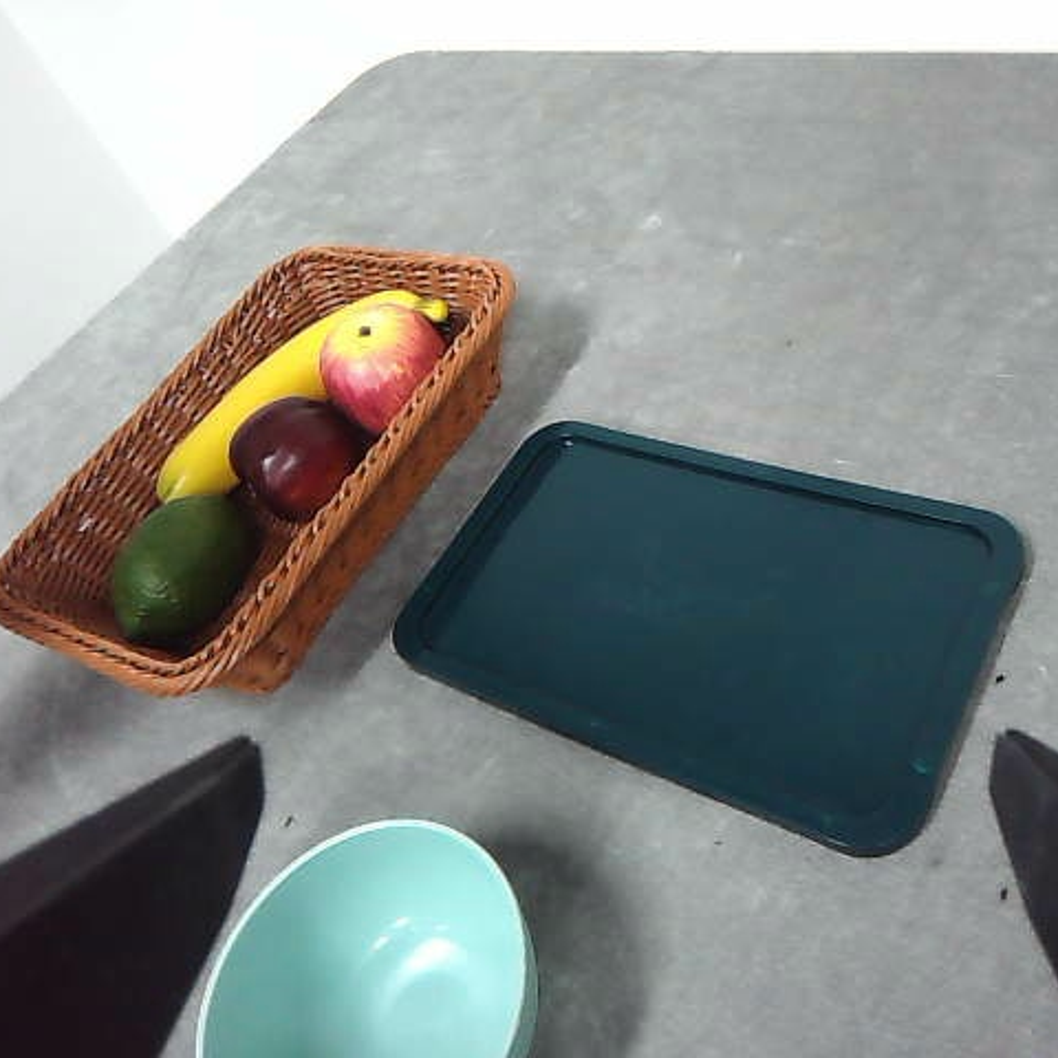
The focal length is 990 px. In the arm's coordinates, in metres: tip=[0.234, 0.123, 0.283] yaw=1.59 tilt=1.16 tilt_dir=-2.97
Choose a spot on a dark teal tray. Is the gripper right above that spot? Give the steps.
Dark teal tray: at (719, 629)
Spot straight below the gripper: below the image
Gap right in the image ≈ -0.038 m
Gap up in the image ≈ 0.210 m
Image right, in the arm's axes = (cos(yaw), sin(yaw)) = (cos(1.59), sin(1.59)) = (-0.019, 1.000)
Image up, in the arm's axes = (-sin(yaw), cos(yaw)) = (-1.000, -0.019)
Move = gap right * image right + gap up * image up = -0.038 * (-0.019, 1.000) + 0.210 * (-1.000, -0.019) = (-0.209, -0.042) m
New position = tip + move = (0.234, 0.123) + (-0.209, -0.042) = (0.025, 0.081) m
Distance to move = sqrt((-0.209)^2 + (-0.042)^2) = 0.213 m
Lined up (within 0.02 m)? 0.213 >= 0.02, so no
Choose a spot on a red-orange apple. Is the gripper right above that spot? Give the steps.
Red-orange apple: at (384, 364)
Spot straight below the gripper: below the image
Gap right in the image ≈ -0.191 m
Gap up in the image ≈ 0.364 m
Image right, in the arm's axes = (cos(yaw), sin(yaw)) = (cos(1.59), sin(1.59)) = (-0.019, 1.000)
Image up, in the arm's axes = (-sin(yaw), cos(yaw)) = (-1.000, -0.019)
Move = gap right * image right + gap up * image up = -0.191 * (-0.019, 1.000) + 0.364 * (-1.000, -0.019) = (-0.360, -0.198) m
New position = tip + move = (0.234, 0.123) + (-0.360, -0.198) = (-0.126, -0.075) m
Distance to move = sqrt((-0.360)^2 + (-0.198)^2) = 0.411 m
Lined up (within 0.02 m)? 0.411 >= 0.02, so no
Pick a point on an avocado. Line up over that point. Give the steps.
Avocado: at (181, 567)
Spot straight below the gripper: below the image
Gap right in the image ≈ -0.294 m
Gap up in the image ≈ 0.265 m
Image right, in the arm's axes = (cos(yaw), sin(yaw)) = (cos(1.59), sin(1.59)) = (-0.019, 1.000)
Image up, in the arm's axes = (-sin(yaw), cos(yaw)) = (-1.000, -0.019)
Move = gap right * image right + gap up * image up = -0.294 * (-0.019, 1.000) + 0.265 * (-1.000, -0.019) = (-0.259, -0.299) m
New position = tip + move = (0.234, 0.123) + (-0.259, -0.299) = (-0.025, -0.176) m
Distance to move = sqrt((-0.259)^2 + (-0.299)^2) = 0.396 m
Lined up before moving (within 0.02 m)? 0.396 >= 0.02, so no
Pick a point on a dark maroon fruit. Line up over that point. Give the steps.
Dark maroon fruit: at (296, 452)
Spot straight below the gripper: below the image
Gap right in the image ≈ -0.238 m
Gap up in the image ≈ 0.320 m
Image right, in the arm's axes = (cos(yaw), sin(yaw)) = (cos(1.59), sin(1.59)) = (-0.019, 1.000)
Image up, in the arm's axes = (-sin(yaw), cos(yaw)) = (-1.000, -0.019)
Move = gap right * image right + gap up * image up = -0.238 * (-0.019, 1.000) + 0.320 * (-1.000, -0.019) = (-0.315, -0.244) m
New position = tip + move = (0.234, 0.123) + (-0.315, -0.244) = (-0.081, -0.121) m
Distance to move = sqrt((-0.315)^2 + (-0.244)^2) = 0.398 m
Lined up before moving (within 0.02 m)? 0.398 >= 0.02, so no
